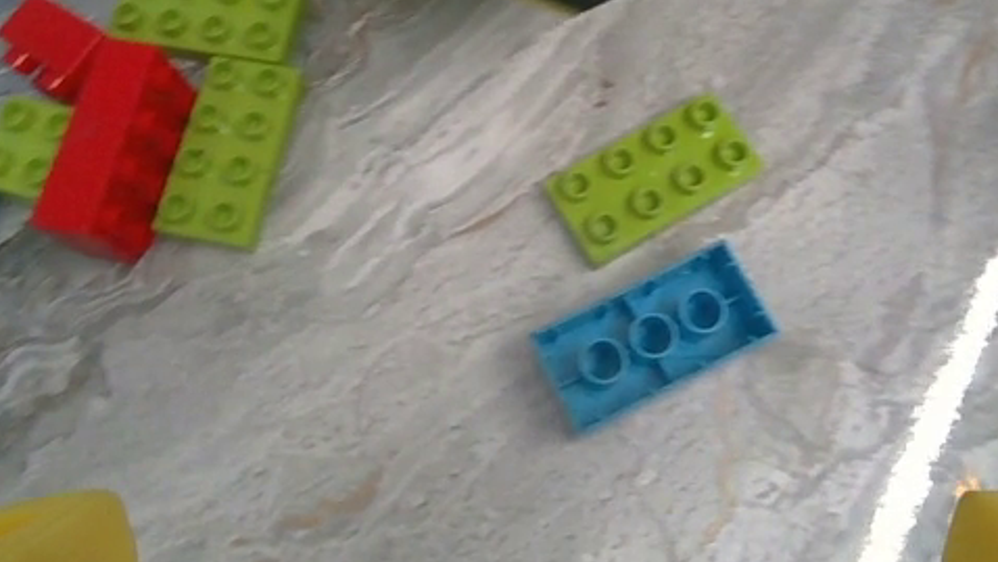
> If this image were projected onto a thin screen and watched from behind the screen, would the upturned blue brick at pixel (656, 335) appear to the right or left of the red brick at pixel (113, 145)?
left
> If the red brick at pixel (113, 145) and the upturned blue brick at pixel (656, 335) got mixed up and traded places, where would the upturned blue brick at pixel (656, 335) sit relative to the red brick at pixel (113, 145) afterward, left or right?
left
